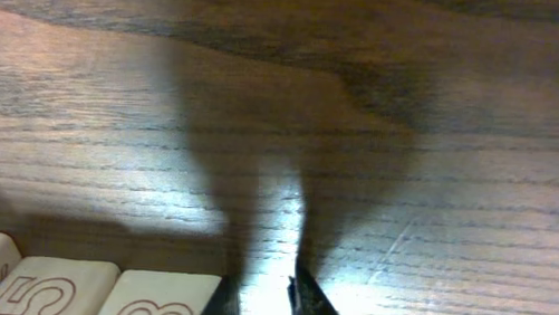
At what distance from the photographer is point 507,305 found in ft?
0.30

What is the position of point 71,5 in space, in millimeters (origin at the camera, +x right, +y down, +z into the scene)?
(-39, -29, 66)

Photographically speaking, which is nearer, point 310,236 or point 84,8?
point 84,8

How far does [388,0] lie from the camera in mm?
63

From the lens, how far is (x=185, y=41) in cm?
6.8

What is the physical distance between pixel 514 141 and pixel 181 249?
7.9 centimetres

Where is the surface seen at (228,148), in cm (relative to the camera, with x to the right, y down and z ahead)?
(-1.1, -0.2, 7.8)

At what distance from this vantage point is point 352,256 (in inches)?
3.52

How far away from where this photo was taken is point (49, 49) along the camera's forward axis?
70 mm

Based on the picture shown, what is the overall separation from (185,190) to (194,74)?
0.03m

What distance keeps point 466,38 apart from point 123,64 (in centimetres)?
6.4

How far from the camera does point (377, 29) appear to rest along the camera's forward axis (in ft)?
0.21

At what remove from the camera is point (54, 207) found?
3.53 inches

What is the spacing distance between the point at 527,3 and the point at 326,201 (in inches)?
1.97

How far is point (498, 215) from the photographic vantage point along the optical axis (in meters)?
0.08

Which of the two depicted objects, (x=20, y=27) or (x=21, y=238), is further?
(x=21, y=238)

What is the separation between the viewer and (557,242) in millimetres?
83

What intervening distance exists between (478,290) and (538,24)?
2.45 inches

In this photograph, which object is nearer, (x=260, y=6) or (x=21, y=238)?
(x=260, y=6)

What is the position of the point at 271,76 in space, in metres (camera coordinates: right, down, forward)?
(-0.002, -0.015, 0.070)
